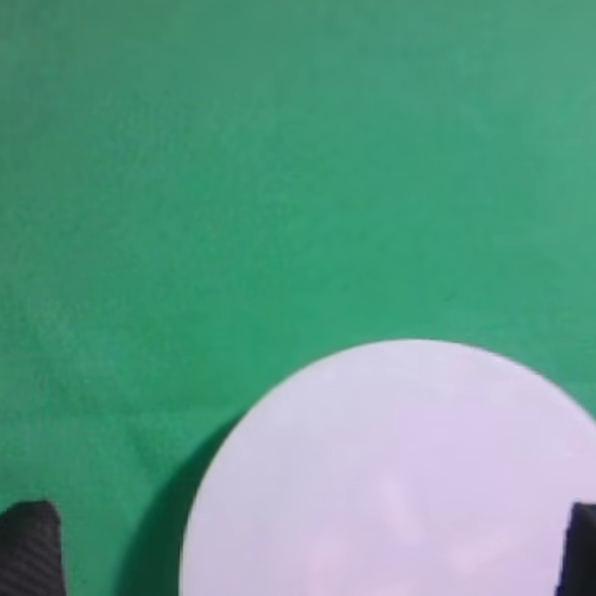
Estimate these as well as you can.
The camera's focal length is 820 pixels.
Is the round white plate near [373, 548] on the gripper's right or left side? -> right
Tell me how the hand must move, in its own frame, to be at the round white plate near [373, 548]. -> right 0.6in / down 1.8in / forward 2.8in
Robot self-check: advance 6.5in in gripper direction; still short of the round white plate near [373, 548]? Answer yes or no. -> no
